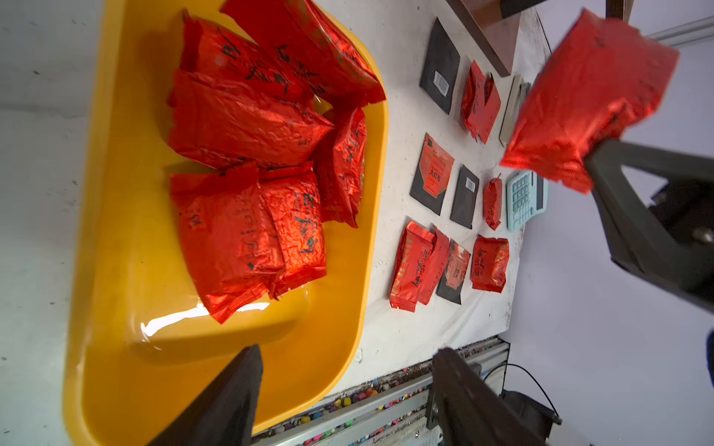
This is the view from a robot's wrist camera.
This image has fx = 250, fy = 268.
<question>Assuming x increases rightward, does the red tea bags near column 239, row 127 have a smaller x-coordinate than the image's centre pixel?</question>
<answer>yes</answer>
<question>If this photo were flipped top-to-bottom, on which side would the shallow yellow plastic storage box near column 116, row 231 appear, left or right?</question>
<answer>left</answer>
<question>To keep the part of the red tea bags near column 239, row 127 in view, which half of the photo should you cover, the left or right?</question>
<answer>right</answer>
